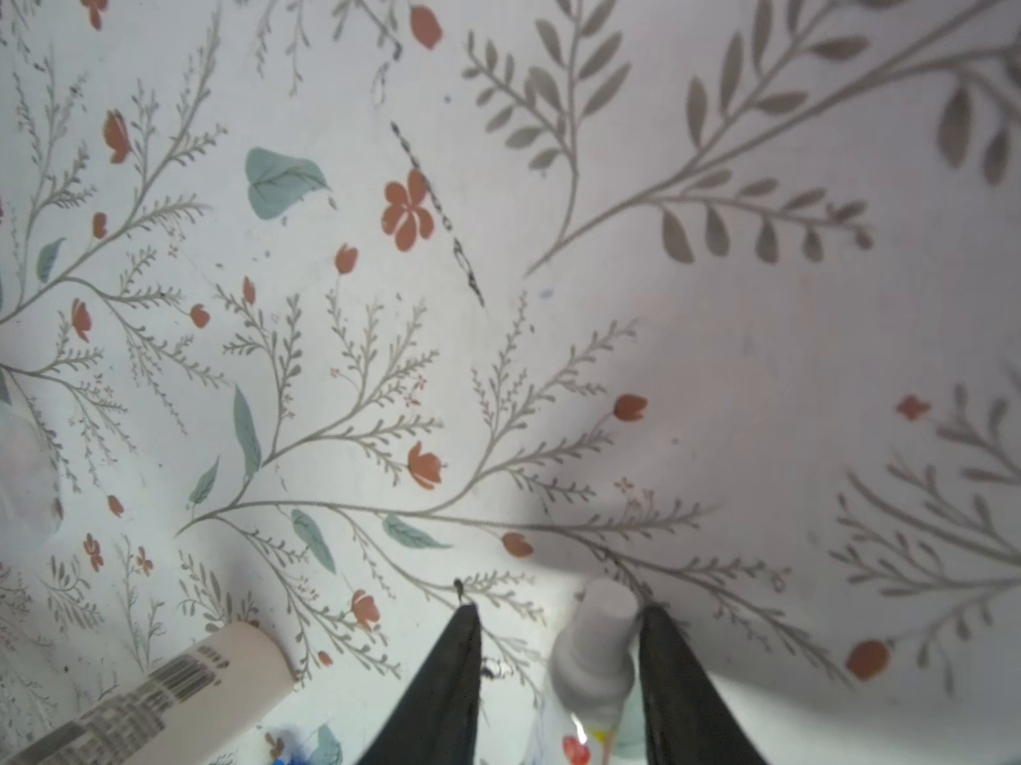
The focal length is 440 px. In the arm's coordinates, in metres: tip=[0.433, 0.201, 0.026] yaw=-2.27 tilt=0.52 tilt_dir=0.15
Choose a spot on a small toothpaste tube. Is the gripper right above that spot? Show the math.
Small toothpaste tube: at (594, 656)
Going straight down, the gripper lands at: (571, 621)
Gap right in the picture ≈ 0.006 m
Gap up in the picture ≈ -0.005 m
Picture right, in the arm's axes = (cos(yaw), sin(yaw)) = (cos(-2.27), sin(-2.27)) = (-0.644, -0.765)
Picture up, in the arm's axes = (-sin(yaw), cos(yaw)) = (0.765, -0.644)
Move = gap right * picture right + gap up * picture up = 0.006 * (-0.644, -0.765) + (-0.005) * (0.765, -0.644) = (-0.008, -0.001) m
Target = tip + move = (0.433, 0.201) + (-0.008, -0.001) = (0.425, 0.200) m
Distance to move = sqrt((-0.008)^2 + (-0.001)^2) = 0.008 m
Lined up (within 0.02 m)? 0.008 < 0.02, so yes
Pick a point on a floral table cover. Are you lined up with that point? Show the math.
Floral table cover: at (753, 340)
Going straight down, the gripper lands at: (571, 621)
Gap right in the picture ≈ 0.034 m
Gap up in the picture ≈ 0.059 m
Picture right, in the arm's axes = (cos(yaw), sin(yaw)) = (cos(-2.27), sin(-2.27)) = (-0.644, -0.765)
Picture up, in the arm's axes = (-sin(yaw), cos(yaw)) = (0.765, -0.644)
Move = gap right * picture right + gap up * picture up = 0.034 * (-0.644, -0.765) + 0.059 * (0.765, -0.644) = (0.023, -0.064) m
Target = tip + move = (0.433, 0.201) + (0.023, -0.064) = (0.456, 0.137) m
Distance to move = sqrt(0.023^2 + (-0.064)^2) = 0.068 m
Lined up (within 0.02 m)? 0.068 >= 0.02, so no
